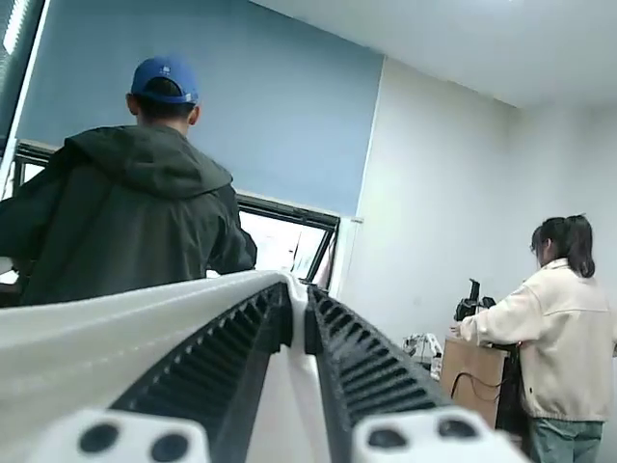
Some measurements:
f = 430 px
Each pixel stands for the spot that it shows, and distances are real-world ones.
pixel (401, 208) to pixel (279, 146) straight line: 35 inches
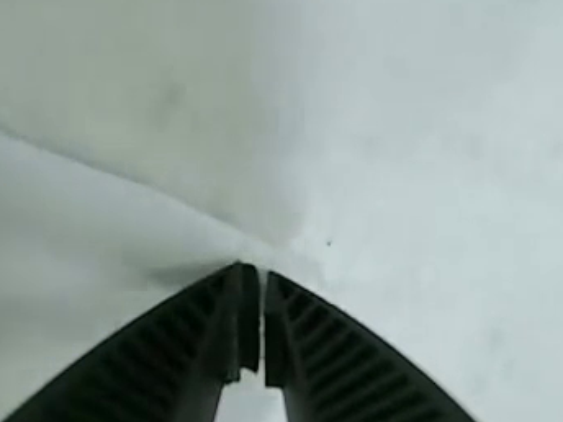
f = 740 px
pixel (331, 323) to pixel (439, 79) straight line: 2 inches
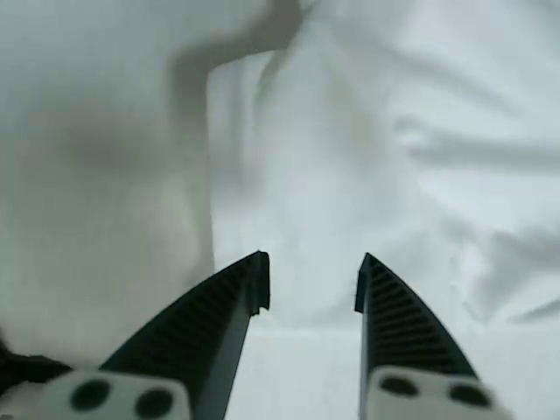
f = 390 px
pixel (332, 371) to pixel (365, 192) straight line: 4 inches
